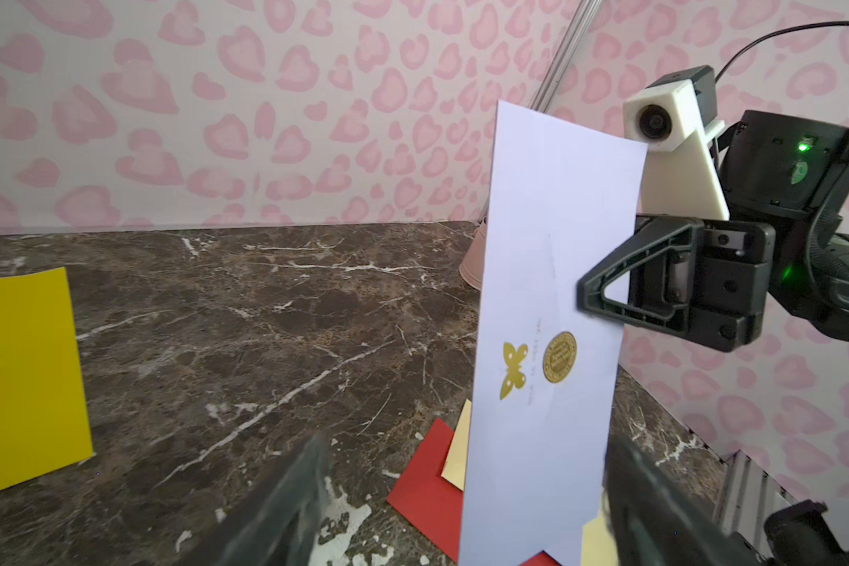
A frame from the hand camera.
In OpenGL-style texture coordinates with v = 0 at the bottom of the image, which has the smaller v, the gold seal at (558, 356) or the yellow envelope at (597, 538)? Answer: The yellow envelope
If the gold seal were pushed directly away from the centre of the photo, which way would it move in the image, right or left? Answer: Right
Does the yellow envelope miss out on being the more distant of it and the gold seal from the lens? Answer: No
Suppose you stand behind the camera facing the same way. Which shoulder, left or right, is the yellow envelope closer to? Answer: Right
